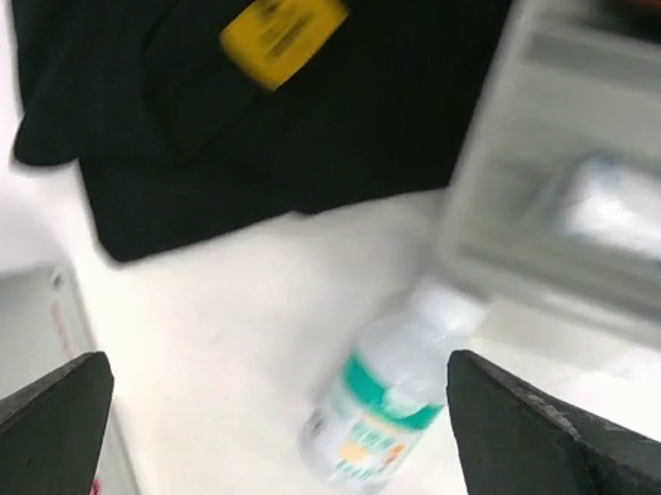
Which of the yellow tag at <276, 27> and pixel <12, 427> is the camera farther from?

yellow tag at <276, 27>

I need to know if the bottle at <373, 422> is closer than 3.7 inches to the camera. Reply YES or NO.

NO.

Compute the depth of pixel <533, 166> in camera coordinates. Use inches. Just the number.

9.1

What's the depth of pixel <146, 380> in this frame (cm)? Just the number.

31.7

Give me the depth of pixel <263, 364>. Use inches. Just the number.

11.5

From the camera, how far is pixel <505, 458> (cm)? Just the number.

11.0

